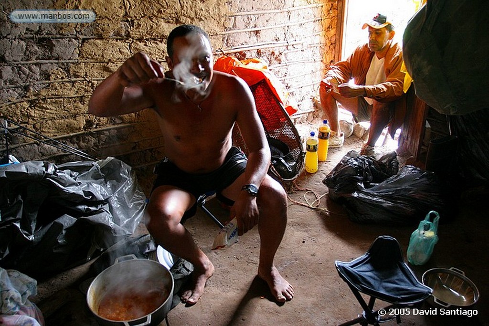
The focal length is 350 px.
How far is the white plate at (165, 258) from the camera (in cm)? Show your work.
Edges: (156, 250), (174, 264)
Actual size: about 16.1 cm
Size in the image = sqrt((174 - 156)^2 + (264 - 250)^2) = 23 px
Distance = focal length * actual size / size in the image = 350 * 16.1 / 23 = 245.0 cm
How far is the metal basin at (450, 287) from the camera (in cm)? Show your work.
Edges: (423, 284), (475, 284)
Actual size: about 32.9 cm
Size in the image = 475 - 423 = 52 px
Distance = focal length * actual size / size in the image = 350 * 32.9 / 52 = 221.4 cm
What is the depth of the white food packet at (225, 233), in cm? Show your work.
Edges: (211, 249), (237, 223)
Actual size: about 20.3 cm
Size in the image = sqrt((237 - 211)^2 + (249 - 223)^2) = 37 px
Distance = focal length * actual size / size in the image = 350 * 20.3 / 37 = 192.0 cm
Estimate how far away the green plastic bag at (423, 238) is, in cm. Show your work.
Edges: (436, 211), (411, 265)
Actual size: about 42.0 cm
Size in the image = sqrt((436 - 411)^2 + (265 - 211)^2) = 60 px
Distance = focal length * actual size / size in the image = 350 * 42.0 / 60 = 245.0 cm
